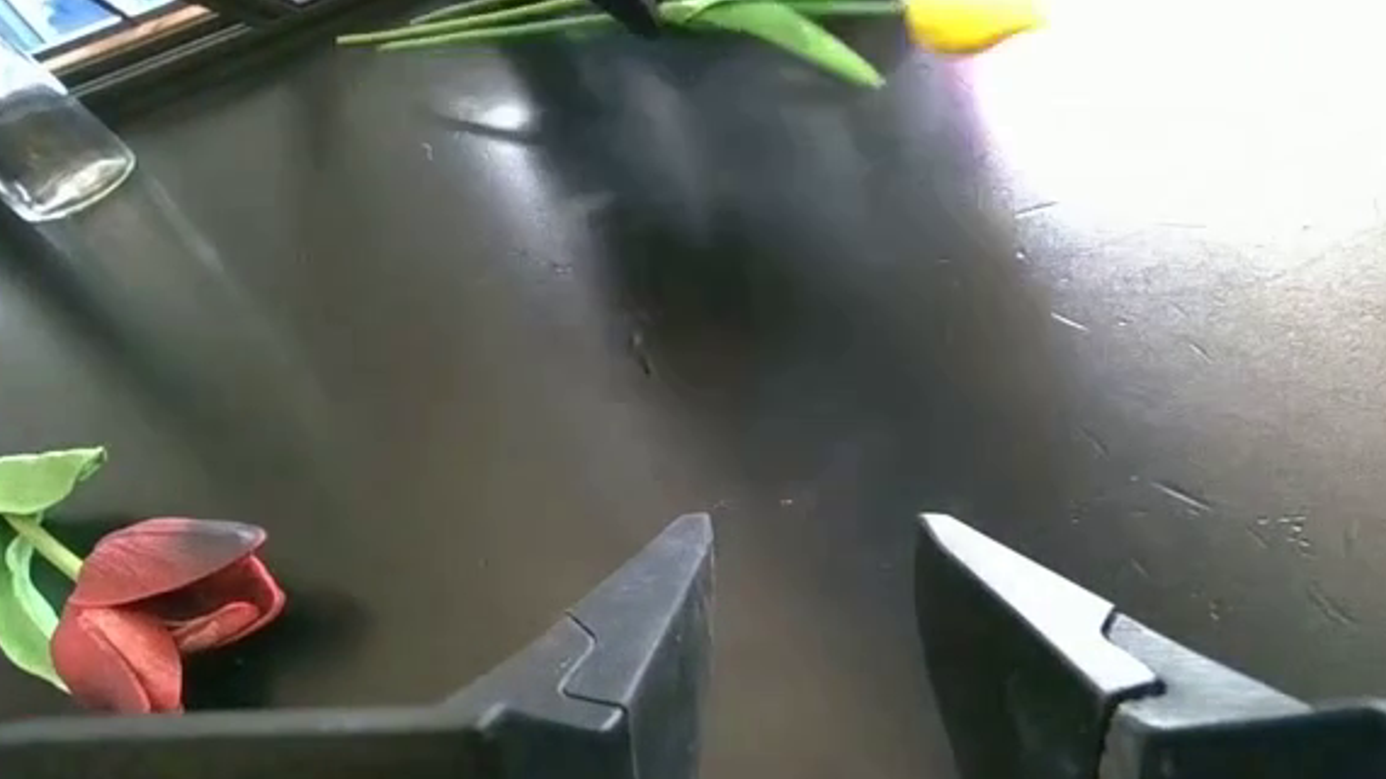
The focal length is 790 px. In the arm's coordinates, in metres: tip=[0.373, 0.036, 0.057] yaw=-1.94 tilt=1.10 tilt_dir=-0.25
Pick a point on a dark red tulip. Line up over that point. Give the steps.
Dark red tulip: pixel (175, 593)
Where the gripper would land: (887, 717)
Offset right in the picture ≈ -0.161 m
Offset up in the picture ≈ 0.032 m
Picture right, in the arm's axes = (cos(yaw), sin(yaw)) = (cos(-1.94), sin(-1.94)) = (-0.361, -0.933)
Picture up, in the arm's axes = (-sin(yaw), cos(yaw)) = (0.933, -0.361)
Move = offset right × picture right + offset up × picture up = -0.161 × (-0.361, -0.933) + 0.032 × (0.933, -0.361) = (0.088, 0.139) m
Target = tip + move = (0.373, 0.036) + (0.088, 0.139) = (0.461, 0.175) m
Length of the move = √(0.088² + 0.139²) = 0.165 m
Already lined up (within 0.02 m)? 0.165 ≥ 0.02, so no
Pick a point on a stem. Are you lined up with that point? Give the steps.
Stem: pixel (25, 525)
Where the gripper would land: (887, 717)
Offset right in the picture ≈ -0.233 m
Offset up in the picture ≈ 0.063 m
Picture right, in the arm's axes = (cos(yaw), sin(yaw)) = (cos(-1.94), sin(-1.94)) = (-0.361, -0.933)
Picture up, in the arm's axes = (-sin(yaw), cos(yaw)) = (0.933, -0.361)
Move = offset right × picture right + offset up × picture up = -0.233 × (-0.361, -0.933) + 0.063 × (0.933, -0.361) = (0.143, 0.195) m
Target = tip + move = (0.373, 0.036) + (0.143, 0.195) = (0.516, 0.231) m
Length of the move = √(0.143² + 0.195²) = 0.242 m
Lined up (within 0.02 m)? 0.242 ≥ 0.02, so no
